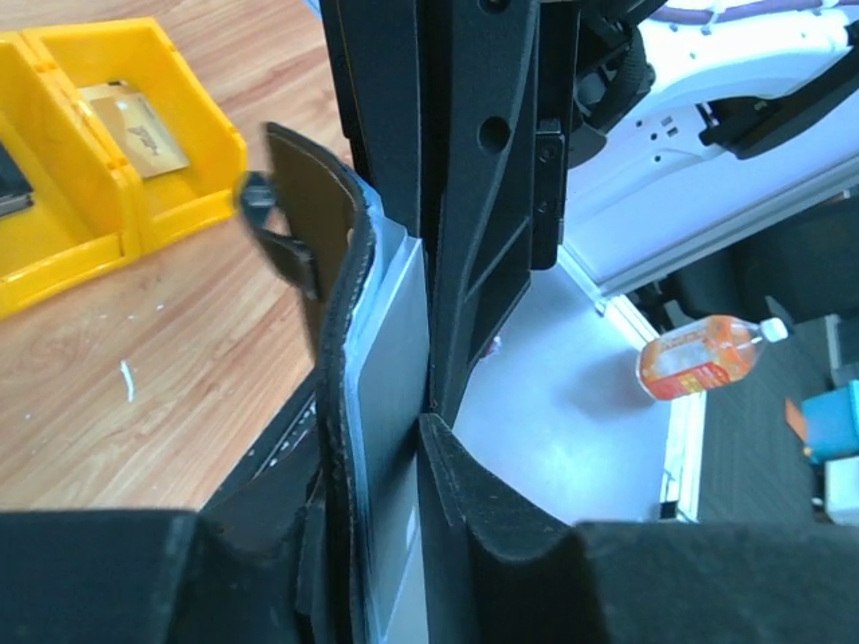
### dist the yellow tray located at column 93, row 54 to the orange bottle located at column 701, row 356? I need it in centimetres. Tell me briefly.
Best guess: 83.1 cm.

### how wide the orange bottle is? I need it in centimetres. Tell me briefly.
My estimate is 10.2 cm.

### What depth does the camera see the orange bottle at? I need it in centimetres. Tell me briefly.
It's 83.0 cm away.

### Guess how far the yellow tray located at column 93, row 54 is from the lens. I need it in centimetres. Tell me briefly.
Roughly 49.2 cm from the viewpoint.

